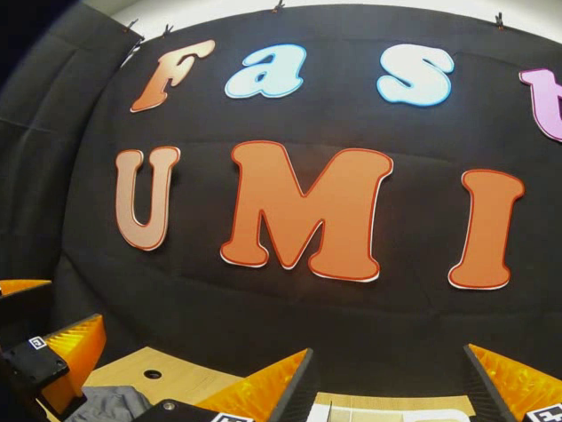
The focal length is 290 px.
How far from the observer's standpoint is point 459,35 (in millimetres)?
555

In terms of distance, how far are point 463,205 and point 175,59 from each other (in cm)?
101.0

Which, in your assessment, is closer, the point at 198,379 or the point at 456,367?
the point at 456,367

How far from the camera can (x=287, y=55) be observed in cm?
69.7

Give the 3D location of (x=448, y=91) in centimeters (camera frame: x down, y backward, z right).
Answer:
(-34.5, -54.4, 37.4)

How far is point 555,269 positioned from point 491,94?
1.767ft

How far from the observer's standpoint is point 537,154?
459mm

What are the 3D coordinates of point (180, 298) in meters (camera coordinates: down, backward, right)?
(0.246, -0.699, -0.286)

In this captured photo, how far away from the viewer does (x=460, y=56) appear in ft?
1.791

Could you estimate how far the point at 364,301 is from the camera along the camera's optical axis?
56.8cm

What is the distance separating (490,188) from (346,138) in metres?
0.350

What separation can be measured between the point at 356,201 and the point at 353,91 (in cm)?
30.9

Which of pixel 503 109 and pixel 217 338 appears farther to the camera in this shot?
pixel 217 338

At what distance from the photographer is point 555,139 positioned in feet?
1.455

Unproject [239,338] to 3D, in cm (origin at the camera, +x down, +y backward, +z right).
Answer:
(36.2, -66.6, -13.2)

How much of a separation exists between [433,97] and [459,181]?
248 mm

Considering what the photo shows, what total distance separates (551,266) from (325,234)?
56.2 centimetres

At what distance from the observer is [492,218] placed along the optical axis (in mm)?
486

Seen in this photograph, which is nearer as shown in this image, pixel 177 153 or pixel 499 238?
pixel 499 238

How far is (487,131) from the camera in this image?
0.505m

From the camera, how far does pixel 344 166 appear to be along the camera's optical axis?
23.23 inches
